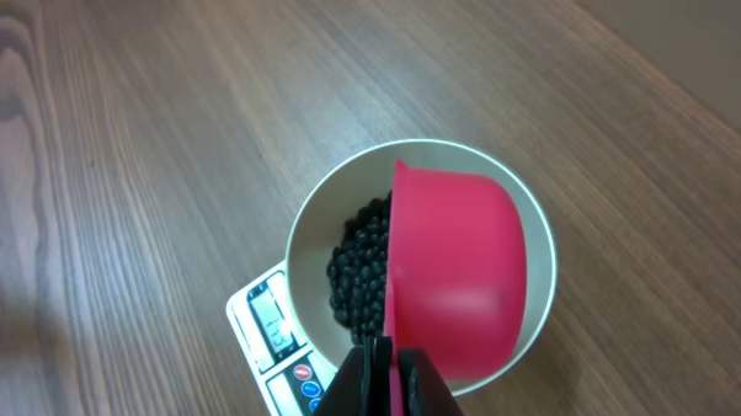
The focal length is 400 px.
> Left or right: which way must the jaws travel to line up with the bowl at [318, 222]? Answer in JSON.
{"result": "left"}
> Along the gripper's pointing direction, how far is the fingertip plane from the bowl at [318, 222] in meters? Answer in JSON.
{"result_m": 0.187}
